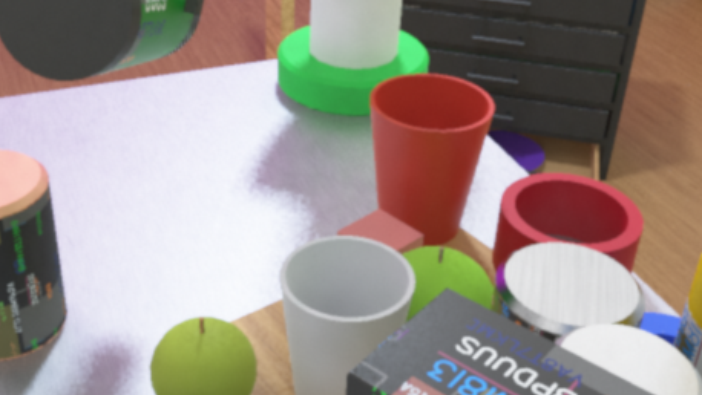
- What is the depth value of the bottle at (x=91, y=5)? Use cm. Leave out the unit.
= 42.7
- Find the distance between the cup at (x=426, y=158) and the camera. Use cm. Leave out the unit.
= 62.6
- how far away is the point at (x=567, y=219) from the camera in this shot
Use cm. Leave out the unit.
= 69.2
- Please tell me the depth of the point at (x=385, y=159) as seen from the camera. Use cm. Leave out the unit.
= 64.6
- Guess how far the point at (x=244, y=48) is from the lens. Use cm. Leave out the unit.
= 255.1
- Camera-wise, the point at (x=330, y=262) or the point at (x=405, y=391), which is closer?
= point at (x=405, y=391)
- Could you estimate how far the point at (x=482, y=172) is from the camera? Use cm. Leave out the unit.
= 77.0
